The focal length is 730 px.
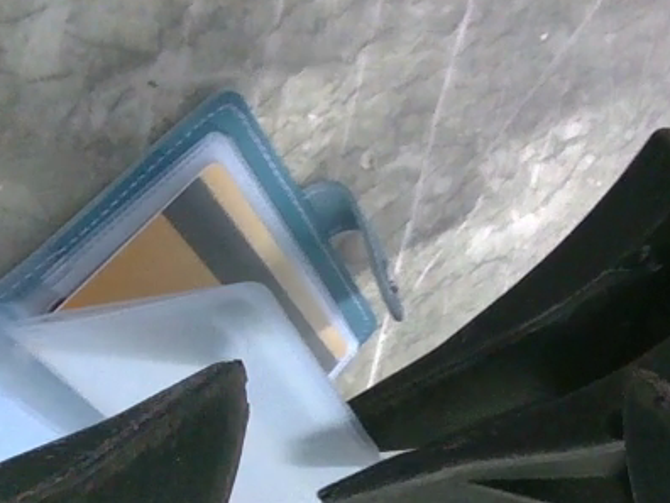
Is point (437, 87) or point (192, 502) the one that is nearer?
point (192, 502)

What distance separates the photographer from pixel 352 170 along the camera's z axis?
0.769 ft

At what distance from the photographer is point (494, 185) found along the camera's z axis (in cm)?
28.8

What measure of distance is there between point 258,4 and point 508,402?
0.400 feet

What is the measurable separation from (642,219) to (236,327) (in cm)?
9.5

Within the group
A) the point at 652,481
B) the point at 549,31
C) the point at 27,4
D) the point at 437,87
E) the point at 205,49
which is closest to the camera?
the point at 652,481

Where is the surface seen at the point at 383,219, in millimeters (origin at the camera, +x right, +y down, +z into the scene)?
(17, -11, 250)

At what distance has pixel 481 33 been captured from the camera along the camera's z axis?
0.833ft

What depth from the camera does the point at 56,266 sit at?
0.180 meters

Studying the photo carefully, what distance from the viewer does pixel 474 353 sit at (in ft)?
0.588

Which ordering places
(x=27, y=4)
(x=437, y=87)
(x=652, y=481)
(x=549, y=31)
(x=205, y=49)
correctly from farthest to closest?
(x=549, y=31) > (x=437, y=87) > (x=205, y=49) > (x=27, y=4) > (x=652, y=481)

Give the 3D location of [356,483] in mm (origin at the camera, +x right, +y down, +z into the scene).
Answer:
(5, 55, 174)

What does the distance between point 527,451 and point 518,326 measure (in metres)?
0.033

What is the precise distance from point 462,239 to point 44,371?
16.0 centimetres

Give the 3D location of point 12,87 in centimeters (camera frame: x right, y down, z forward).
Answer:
(-6.4, -3.3, 16.4)

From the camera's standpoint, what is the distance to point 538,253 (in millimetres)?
328

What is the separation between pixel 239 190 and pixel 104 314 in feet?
0.163

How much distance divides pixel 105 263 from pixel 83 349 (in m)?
0.021

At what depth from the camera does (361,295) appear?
0.814 feet

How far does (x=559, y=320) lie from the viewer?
0.173m

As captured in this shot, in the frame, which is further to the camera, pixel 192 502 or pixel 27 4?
pixel 27 4

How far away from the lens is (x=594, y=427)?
150mm
